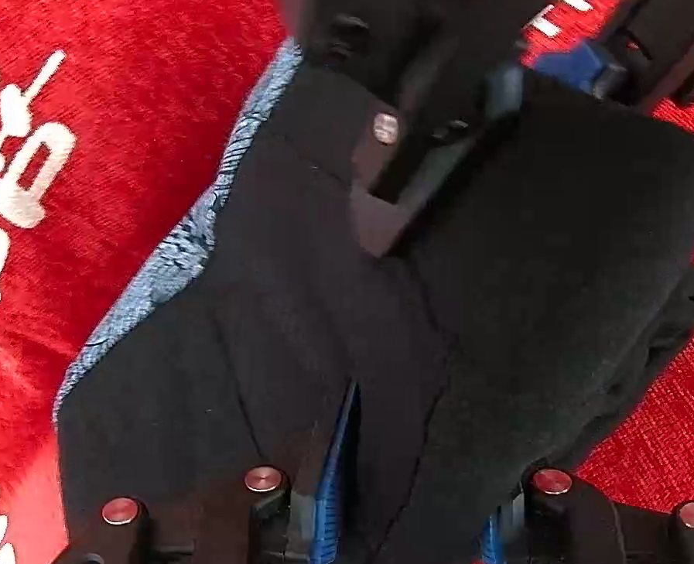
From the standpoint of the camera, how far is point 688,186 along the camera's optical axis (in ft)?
0.208

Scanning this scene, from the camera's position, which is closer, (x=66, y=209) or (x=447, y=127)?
(x=447, y=127)

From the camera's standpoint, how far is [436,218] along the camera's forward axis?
102mm

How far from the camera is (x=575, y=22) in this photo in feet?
0.647

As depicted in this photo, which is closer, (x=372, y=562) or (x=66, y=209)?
(x=372, y=562)

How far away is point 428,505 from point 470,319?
0.039 metres

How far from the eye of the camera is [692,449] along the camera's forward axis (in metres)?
0.116

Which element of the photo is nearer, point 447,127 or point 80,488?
point 447,127

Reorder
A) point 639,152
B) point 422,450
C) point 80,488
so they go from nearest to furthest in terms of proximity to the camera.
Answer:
point 639,152 → point 422,450 → point 80,488

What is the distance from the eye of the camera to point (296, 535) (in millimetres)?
72

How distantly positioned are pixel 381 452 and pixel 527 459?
0.035m

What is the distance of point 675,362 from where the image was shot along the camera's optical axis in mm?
129

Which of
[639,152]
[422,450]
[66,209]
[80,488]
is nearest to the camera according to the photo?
[639,152]

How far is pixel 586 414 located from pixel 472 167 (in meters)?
0.054

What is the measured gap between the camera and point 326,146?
0.526ft

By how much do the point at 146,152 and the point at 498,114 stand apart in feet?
0.732

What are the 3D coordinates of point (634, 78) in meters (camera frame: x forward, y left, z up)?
(0.083, -0.062, 0.045)

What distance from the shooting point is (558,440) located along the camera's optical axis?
0.080m

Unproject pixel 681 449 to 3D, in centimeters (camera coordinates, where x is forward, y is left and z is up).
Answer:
(11.8, -10.5, -5.6)

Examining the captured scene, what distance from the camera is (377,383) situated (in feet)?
0.366

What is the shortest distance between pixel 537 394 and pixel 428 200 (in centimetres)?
4.5

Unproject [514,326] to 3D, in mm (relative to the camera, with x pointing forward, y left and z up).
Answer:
(84, -31, -8)

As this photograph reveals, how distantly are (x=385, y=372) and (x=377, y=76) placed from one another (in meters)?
0.067
